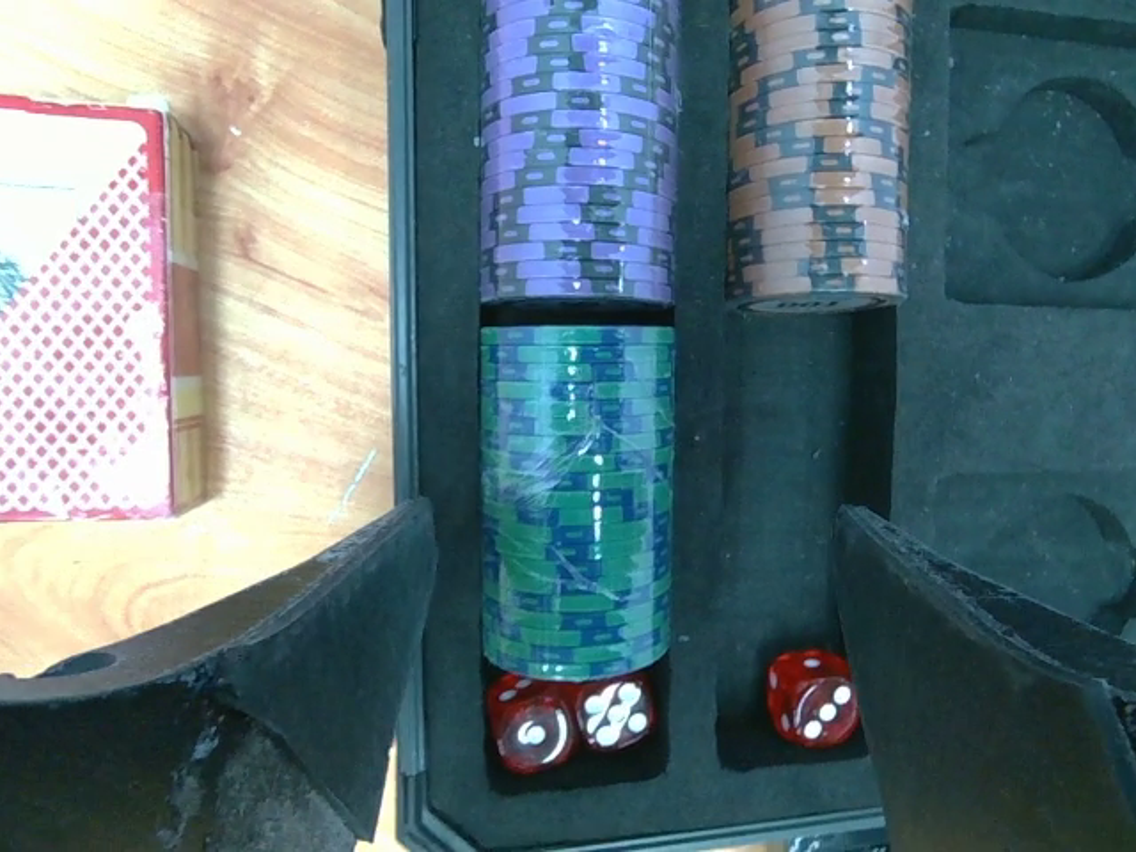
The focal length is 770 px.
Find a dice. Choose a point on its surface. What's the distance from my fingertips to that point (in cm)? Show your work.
Where the fingertips would meet: pixel (631, 523), depth ~ 14.9 cm
Dice: pixel (810, 687), depth ~ 18.0 cm
Forward = object depth - fingertip depth = 18.0 - 14.9 = 3.1 cm
Right of the fingertips ~ 4.2 cm
Down from the fingertips ~ 4.2 cm
Distance = sqrt(forward**2 + right**2 + down**2) = sqrt(3.1**2 + 4.2**2 + 4.2**2) = 6.7 cm
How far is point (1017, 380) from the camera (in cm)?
17.9
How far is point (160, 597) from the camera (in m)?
0.19
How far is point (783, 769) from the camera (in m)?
0.18
